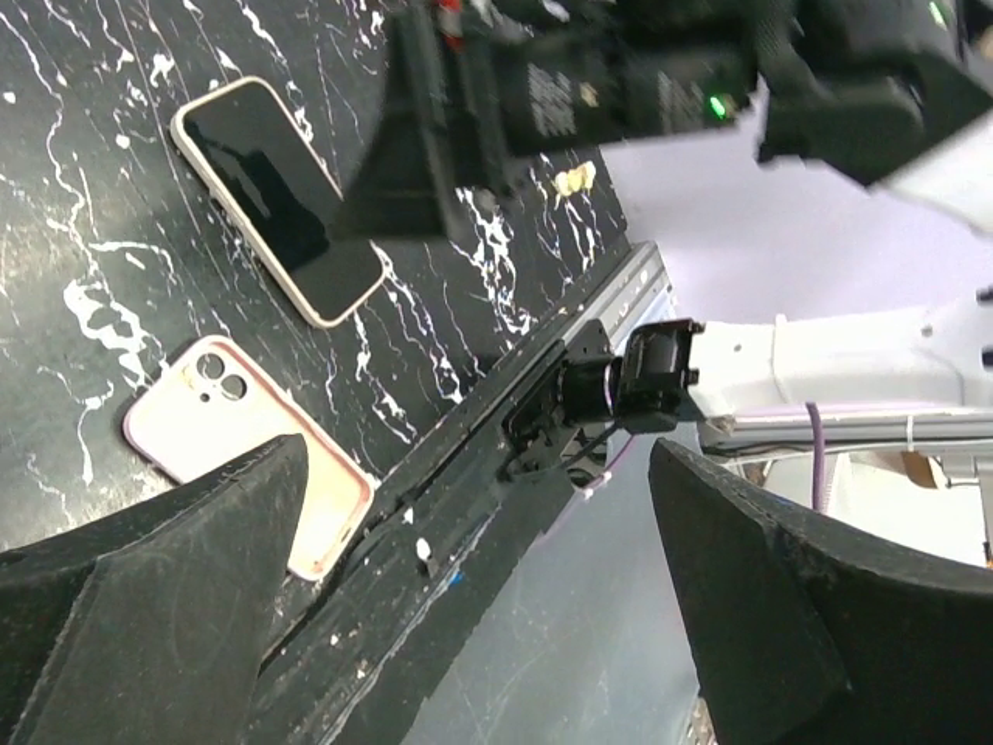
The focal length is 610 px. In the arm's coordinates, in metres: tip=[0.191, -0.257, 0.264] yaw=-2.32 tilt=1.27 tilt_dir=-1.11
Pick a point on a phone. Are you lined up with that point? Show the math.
Phone: pixel (239, 138)
Spot straight below the gripper: (120, 483)
Offset right in the picture: about 0.032 m
Offset up in the picture: about 0.205 m
Picture right, in the arm's axes = (cos(yaw), sin(yaw)) = (cos(-2.32), sin(-2.32)) = (-0.681, -0.732)
Picture up, in the arm's axes = (-sin(yaw), cos(yaw)) = (0.732, -0.681)
Move = offset right * picture right + offset up * picture up = 0.032 * (-0.681, -0.732) + 0.205 * (0.732, -0.681) = (0.128, -0.163) m
Goal = tip + move = (0.191, -0.257) + (0.128, -0.163) = (0.319, -0.420) m
Length of the move = sqrt(0.128^2 + (-0.163)^2) = 0.207 m
Lined up (within 0.02 m)? 0.207 >= 0.02, so no
